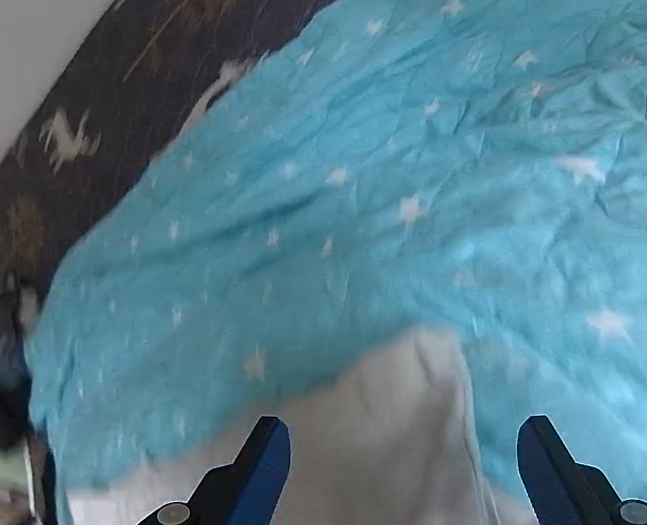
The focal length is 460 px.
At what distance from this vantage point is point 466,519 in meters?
0.14

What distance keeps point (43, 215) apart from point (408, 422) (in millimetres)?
1230

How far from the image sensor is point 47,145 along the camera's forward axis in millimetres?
1037

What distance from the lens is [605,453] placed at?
126 mm

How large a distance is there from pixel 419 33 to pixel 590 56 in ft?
0.67

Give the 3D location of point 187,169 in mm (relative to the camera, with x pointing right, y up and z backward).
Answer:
(-205, 139, -651)

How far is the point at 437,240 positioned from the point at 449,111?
0.20 metres

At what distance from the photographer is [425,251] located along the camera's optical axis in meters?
0.26

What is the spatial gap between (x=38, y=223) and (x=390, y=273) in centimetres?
120.1

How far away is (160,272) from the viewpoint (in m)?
0.67

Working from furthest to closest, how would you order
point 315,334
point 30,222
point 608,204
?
point 30,222 > point 315,334 > point 608,204

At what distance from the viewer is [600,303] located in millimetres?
174

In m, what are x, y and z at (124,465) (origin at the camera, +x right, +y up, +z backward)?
(-0.210, -0.195, -0.397)

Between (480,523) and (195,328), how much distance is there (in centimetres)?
41.0

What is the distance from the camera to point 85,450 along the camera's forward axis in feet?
1.77

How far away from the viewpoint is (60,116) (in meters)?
1.00

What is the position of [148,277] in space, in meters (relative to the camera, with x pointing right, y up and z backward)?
(-0.283, -0.018, -0.698)

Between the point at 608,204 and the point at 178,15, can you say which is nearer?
the point at 608,204

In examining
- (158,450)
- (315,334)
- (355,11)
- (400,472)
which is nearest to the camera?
(400,472)

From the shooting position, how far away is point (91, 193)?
95.8 centimetres

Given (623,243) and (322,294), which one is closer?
(623,243)

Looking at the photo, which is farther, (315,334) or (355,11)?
(355,11)

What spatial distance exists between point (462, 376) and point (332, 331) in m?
0.11
